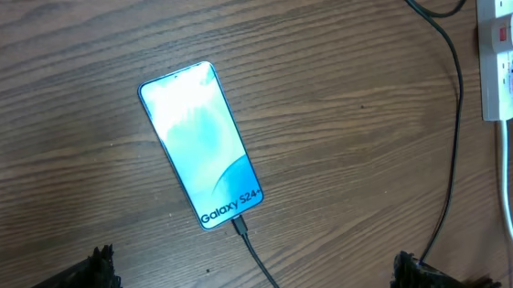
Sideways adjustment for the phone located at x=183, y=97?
Measured left/right from the fingertips, the phone located at x=183, y=97 sits 2.7 inches left.
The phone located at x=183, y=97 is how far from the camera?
From the lens, the phone located at x=183, y=97 is about 11.2 inches away.
